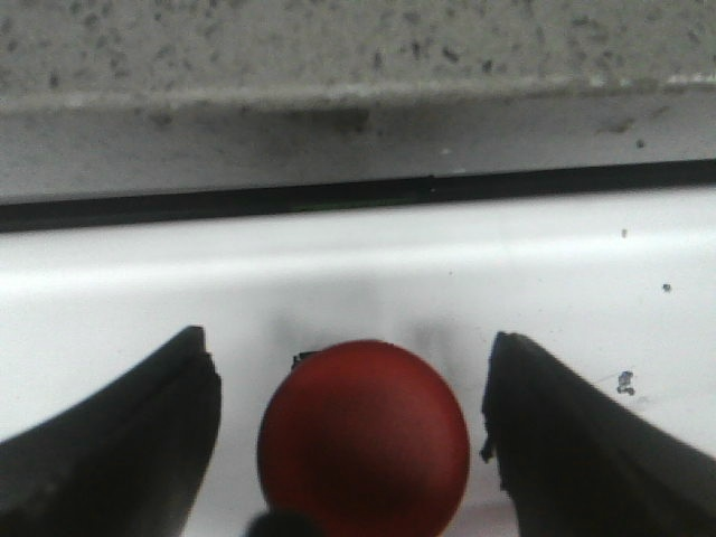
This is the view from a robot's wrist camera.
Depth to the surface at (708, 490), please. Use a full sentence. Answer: The surface at (708, 490) sits 0.063m from the camera.
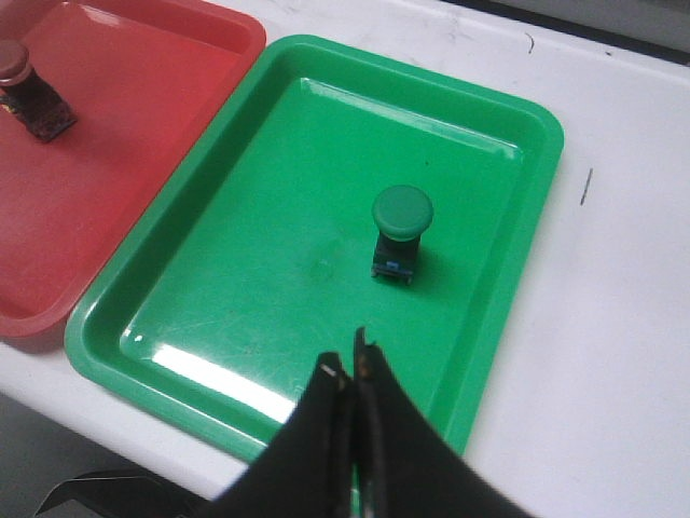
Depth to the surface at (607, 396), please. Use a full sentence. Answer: The surface at (607, 396) sits 0.346m from the camera.
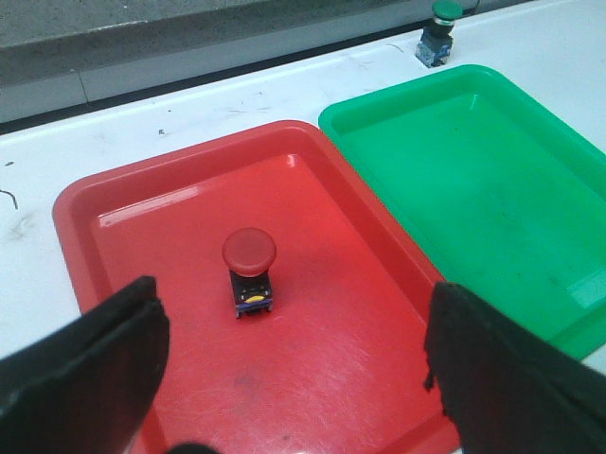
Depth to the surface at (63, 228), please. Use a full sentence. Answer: The surface at (63, 228) sits 0.380m from the camera.
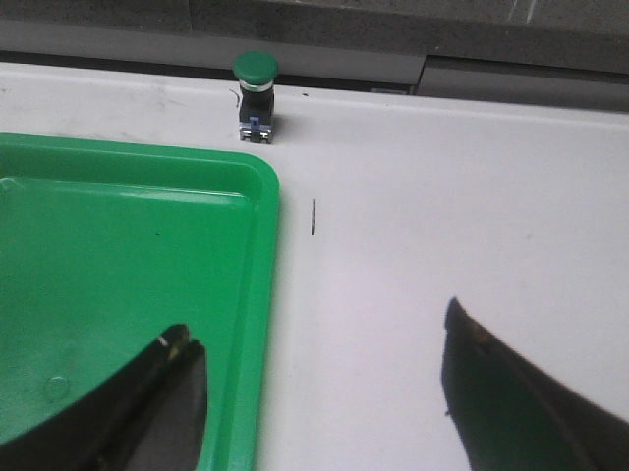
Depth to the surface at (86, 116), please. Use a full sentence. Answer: The surface at (86, 116) sits 0.458m from the camera.
